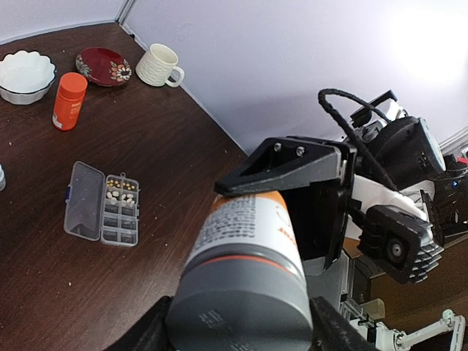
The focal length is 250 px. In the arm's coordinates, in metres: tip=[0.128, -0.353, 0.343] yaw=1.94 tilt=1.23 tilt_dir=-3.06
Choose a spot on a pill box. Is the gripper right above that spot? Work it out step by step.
Pill box: pixel (95, 217)
Where the gripper would land: (103, 326)
Offset right in the image ~ -0.061 m
Offset up in the image ~ 0.170 m
Image right, in the arm's axes = (cos(yaw), sin(yaw)) = (cos(1.94), sin(1.94)) = (-0.361, 0.933)
Image up, in the arm's axes = (-sin(yaw), cos(yaw)) = (-0.933, -0.361)
Move = offset right * image right + offset up * image up = -0.061 * (-0.361, 0.933) + 0.170 * (-0.933, -0.361) = (-0.137, -0.118) m
Target = tip + move = (0.128, -0.353) + (-0.137, -0.118) = (-0.009, -0.471) m
Length of the move = sqrt((-0.137)**2 + (-0.118)**2) = 0.181 m
Lined up (within 0.02 m)? 0.181 >= 0.02, so no
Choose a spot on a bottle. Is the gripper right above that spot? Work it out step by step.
Bottle: pixel (74, 84)
Where the gripper would land: (103, 326)
Offset right in the image ~ -0.200 m
Offset up in the image ~ 0.318 m
Image right, in the arm's axes = (cos(yaw), sin(yaw)) = (cos(1.94), sin(1.94)) = (-0.361, 0.933)
Image up, in the arm's axes = (-sin(yaw), cos(yaw)) = (-0.933, -0.361)
Move = offset right * image right + offset up * image up = -0.200 * (-0.361, 0.933) + 0.318 * (-0.933, -0.361) = (-0.224, -0.301) m
Target = tip + move = (0.128, -0.353) + (-0.224, -0.301) = (-0.096, -0.654) m
Length of the move = sqrt((-0.224)**2 + (-0.301)**2) = 0.375 m
Lined up (within 0.02 m)? 0.375 >= 0.02, so no
